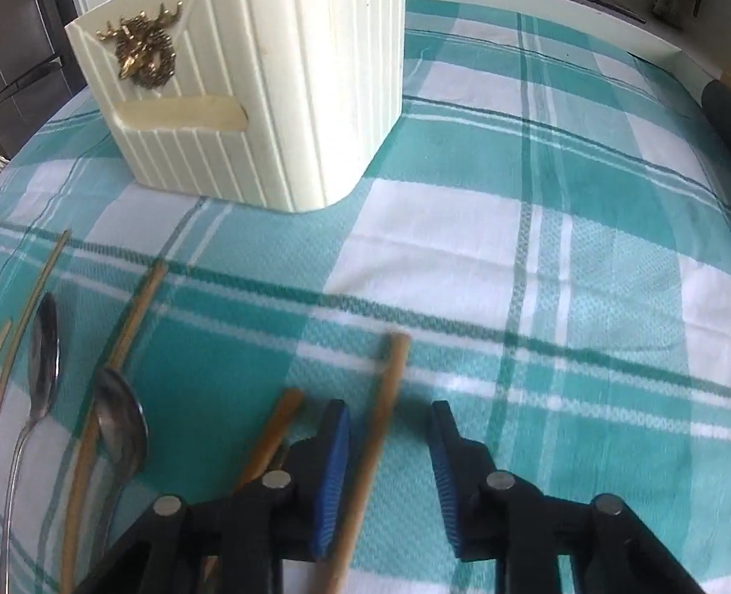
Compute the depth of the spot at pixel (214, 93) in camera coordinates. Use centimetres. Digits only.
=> 12.2
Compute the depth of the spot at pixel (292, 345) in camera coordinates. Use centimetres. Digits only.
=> 14.0
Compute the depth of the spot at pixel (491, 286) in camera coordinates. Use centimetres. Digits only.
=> 14.9
